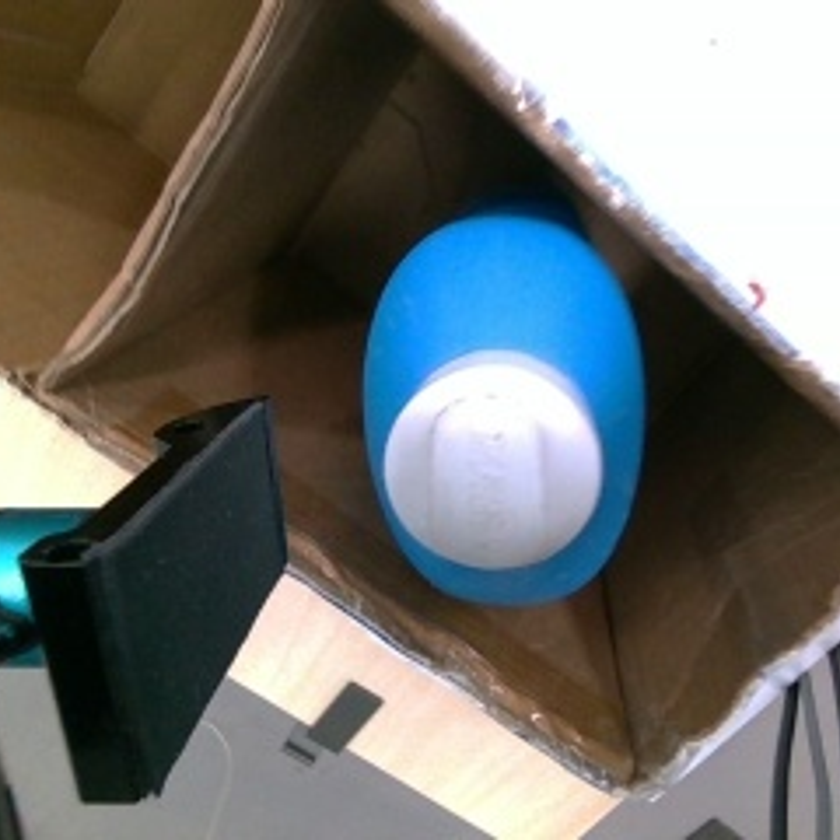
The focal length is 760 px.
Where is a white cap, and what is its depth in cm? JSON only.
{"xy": [491, 446], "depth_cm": 10.8}
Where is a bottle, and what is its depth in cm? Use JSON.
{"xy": [502, 348], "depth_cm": 11.8}
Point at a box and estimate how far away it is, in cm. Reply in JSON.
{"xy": [131, 183], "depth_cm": 24.5}
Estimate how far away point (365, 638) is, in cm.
37.1
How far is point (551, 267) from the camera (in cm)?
13.8
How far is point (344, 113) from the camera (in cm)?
22.0
